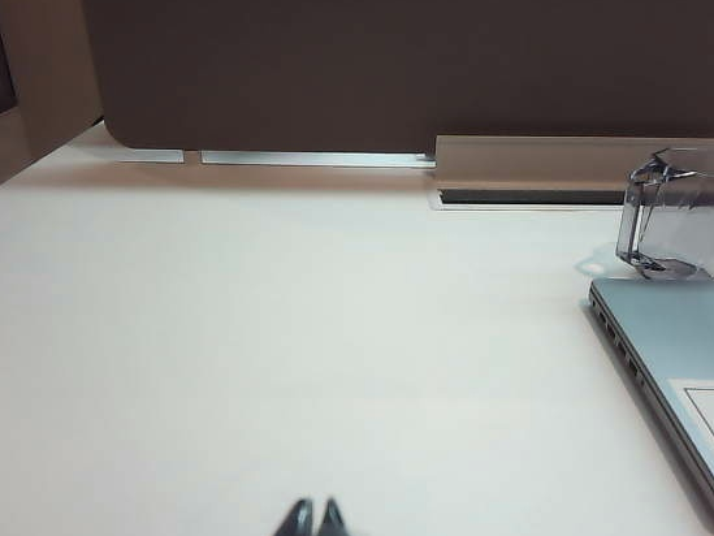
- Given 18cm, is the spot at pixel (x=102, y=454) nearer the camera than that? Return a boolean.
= false
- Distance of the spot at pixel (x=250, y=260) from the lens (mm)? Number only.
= 546
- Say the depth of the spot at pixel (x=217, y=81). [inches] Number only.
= 28.9
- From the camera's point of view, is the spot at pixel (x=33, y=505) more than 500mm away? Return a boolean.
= false
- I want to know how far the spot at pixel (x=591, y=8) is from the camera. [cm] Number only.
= 68.5
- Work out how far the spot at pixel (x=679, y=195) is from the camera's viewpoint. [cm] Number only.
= 45.8
